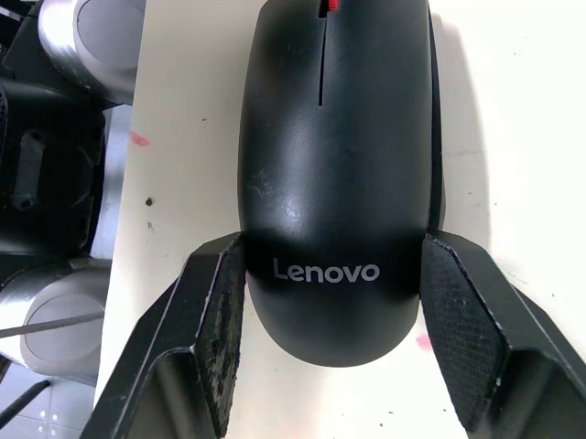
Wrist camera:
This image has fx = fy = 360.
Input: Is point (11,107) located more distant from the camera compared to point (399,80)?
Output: yes
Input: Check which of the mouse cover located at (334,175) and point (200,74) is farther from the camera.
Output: point (200,74)
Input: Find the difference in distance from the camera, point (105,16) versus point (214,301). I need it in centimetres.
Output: 19.3 centimeters
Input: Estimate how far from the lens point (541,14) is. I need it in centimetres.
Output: 11.6 centimeters
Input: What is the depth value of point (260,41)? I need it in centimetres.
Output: 10.3 centimeters
